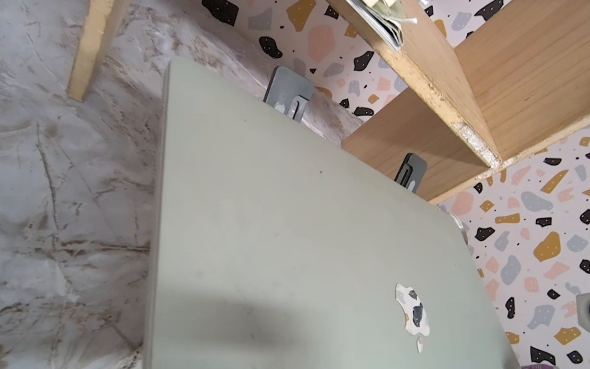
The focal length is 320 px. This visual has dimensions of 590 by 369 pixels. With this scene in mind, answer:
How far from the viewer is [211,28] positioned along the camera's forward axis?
0.49 meters

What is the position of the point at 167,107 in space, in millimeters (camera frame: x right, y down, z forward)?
(-53, -29, 139)

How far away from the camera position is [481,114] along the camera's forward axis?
0.40 metres

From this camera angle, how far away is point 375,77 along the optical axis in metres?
0.66

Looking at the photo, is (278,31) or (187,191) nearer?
(187,191)

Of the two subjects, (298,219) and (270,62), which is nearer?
(298,219)

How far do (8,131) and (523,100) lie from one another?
484 mm

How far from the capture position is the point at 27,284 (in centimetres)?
21.1

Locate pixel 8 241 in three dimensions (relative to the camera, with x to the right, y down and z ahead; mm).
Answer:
(-198, 37, 216)

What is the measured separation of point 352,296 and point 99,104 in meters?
0.29

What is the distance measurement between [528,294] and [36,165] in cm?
82.8

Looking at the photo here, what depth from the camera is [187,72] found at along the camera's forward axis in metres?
0.16

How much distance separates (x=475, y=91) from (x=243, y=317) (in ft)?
1.38

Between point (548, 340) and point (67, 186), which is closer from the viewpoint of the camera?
point (67, 186)

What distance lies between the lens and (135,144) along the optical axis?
0.32 m

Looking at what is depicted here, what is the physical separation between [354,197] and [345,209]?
0.060 ft

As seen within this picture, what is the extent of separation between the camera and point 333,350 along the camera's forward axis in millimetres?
125

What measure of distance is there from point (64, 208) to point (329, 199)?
0.21 metres

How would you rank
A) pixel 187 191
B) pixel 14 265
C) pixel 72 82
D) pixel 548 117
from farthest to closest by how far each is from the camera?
1. pixel 548 117
2. pixel 72 82
3. pixel 14 265
4. pixel 187 191

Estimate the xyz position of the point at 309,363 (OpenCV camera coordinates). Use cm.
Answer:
(0.5, 6.2, 11.2)

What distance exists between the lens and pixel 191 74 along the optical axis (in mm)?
160

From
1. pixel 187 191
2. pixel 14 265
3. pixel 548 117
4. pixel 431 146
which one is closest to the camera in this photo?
pixel 187 191

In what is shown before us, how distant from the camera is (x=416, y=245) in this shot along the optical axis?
0.24 m
